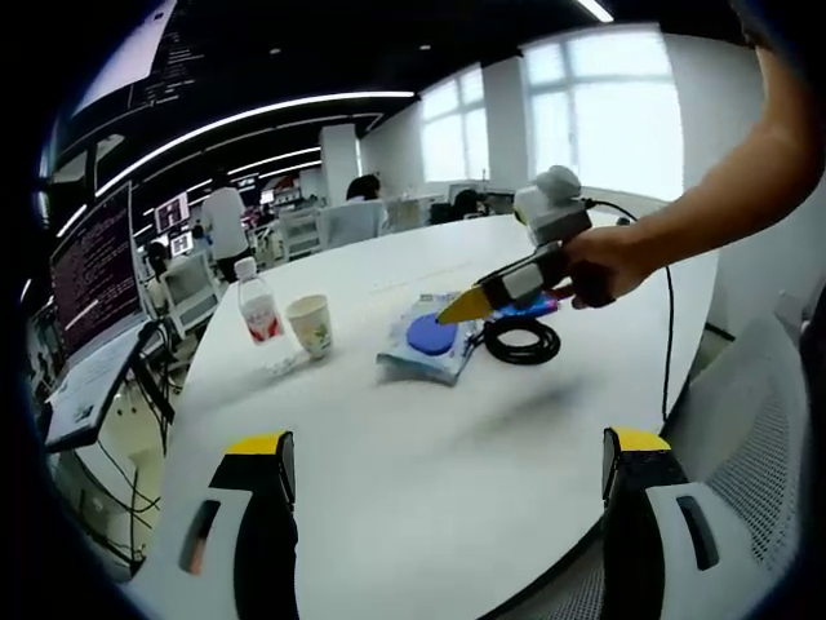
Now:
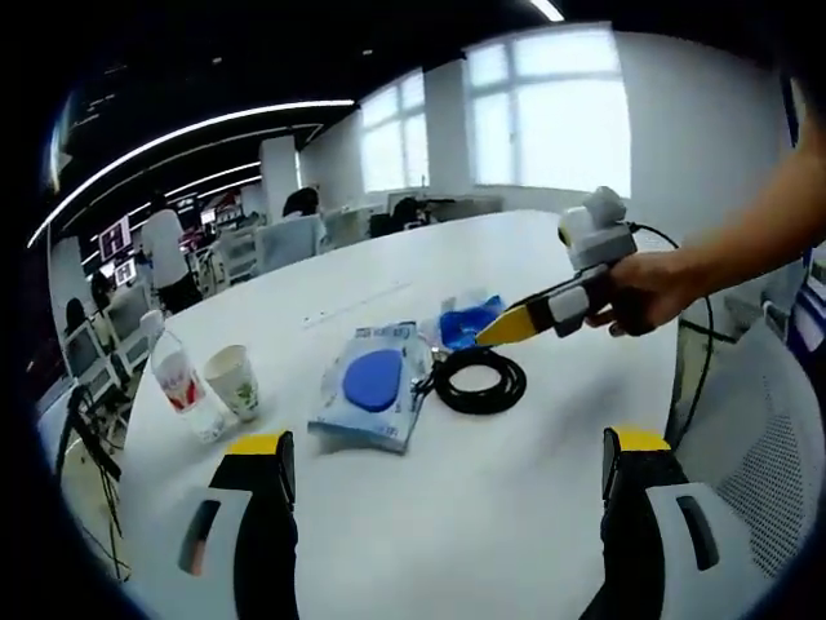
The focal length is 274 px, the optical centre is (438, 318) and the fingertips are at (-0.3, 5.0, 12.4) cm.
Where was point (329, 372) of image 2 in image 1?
[395, 325]
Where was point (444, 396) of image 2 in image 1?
[492, 348]
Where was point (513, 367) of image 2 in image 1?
[550, 332]
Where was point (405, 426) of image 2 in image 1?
[457, 367]
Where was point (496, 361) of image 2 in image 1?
[536, 327]
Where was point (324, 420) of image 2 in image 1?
[392, 355]
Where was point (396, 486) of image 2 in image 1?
[445, 414]
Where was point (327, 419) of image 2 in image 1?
[393, 355]
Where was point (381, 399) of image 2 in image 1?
[438, 346]
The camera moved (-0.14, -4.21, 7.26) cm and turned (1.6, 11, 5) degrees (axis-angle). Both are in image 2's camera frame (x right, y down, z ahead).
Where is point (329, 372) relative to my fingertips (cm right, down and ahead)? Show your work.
Match in image 1: (395, 325)
Lens distortion: too large to triangulate
Estimated depth ≈ 34.2 cm
Right of the camera ≈ -14.7 cm
Down from the camera ≈ 7.3 cm
From the fingertips = (right, down, depth) − fingertips = (-14.7, 7.3, 34.2) − (-0.3, 5.0, 12.4) = (-14.4, 2.3, 21.8) cm
Between the fingers? no
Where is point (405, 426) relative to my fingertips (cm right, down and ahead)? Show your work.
Match in image 1: (457, 367)
Lens distortion: too large to triangulate
Estimated depth ≈ 26.8 cm
Right of the camera ≈ -3.4 cm
Down from the camera ≈ 11.3 cm
From the fingertips = (right, down, depth) − fingertips = (-3.4, 11.3, 26.8) − (-0.3, 5.0, 12.4) = (-3.1, 6.3, 14.4) cm
Between the fingers? no
